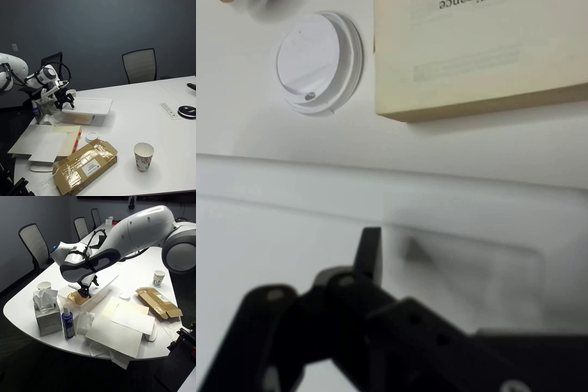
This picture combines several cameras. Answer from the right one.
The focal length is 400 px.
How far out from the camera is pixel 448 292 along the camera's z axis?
0.523 feet

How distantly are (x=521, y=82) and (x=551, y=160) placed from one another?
56 millimetres

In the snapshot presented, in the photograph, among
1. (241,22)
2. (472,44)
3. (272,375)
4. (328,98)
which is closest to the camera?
(272,375)

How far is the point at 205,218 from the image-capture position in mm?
225

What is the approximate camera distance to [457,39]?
239 millimetres

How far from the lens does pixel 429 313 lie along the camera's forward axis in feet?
0.309

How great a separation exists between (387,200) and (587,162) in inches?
5.44

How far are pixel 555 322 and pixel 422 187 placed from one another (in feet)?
0.231

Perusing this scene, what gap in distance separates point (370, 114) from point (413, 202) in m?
0.169

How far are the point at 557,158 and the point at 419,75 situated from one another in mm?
101

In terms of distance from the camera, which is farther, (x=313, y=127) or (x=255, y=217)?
(x=313, y=127)

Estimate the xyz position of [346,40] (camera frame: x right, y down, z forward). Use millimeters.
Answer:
(-35, -122, 316)

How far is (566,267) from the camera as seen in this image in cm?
13.5

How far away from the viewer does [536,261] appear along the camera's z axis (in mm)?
140

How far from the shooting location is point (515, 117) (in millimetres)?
259

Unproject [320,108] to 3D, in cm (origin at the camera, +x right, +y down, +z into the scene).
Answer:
(-5.9, -7.3, 33.5)

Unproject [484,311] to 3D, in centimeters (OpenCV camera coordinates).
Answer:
(3.6, 4.4, 15.2)

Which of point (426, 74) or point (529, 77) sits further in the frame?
point (426, 74)

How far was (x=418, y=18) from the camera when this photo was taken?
25.2cm

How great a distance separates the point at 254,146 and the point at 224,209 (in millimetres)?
176

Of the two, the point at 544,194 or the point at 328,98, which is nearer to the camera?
the point at 544,194

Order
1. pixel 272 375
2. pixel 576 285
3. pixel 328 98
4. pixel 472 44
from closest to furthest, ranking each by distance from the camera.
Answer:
1. pixel 272 375
2. pixel 576 285
3. pixel 472 44
4. pixel 328 98

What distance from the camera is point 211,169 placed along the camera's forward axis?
21.8 cm
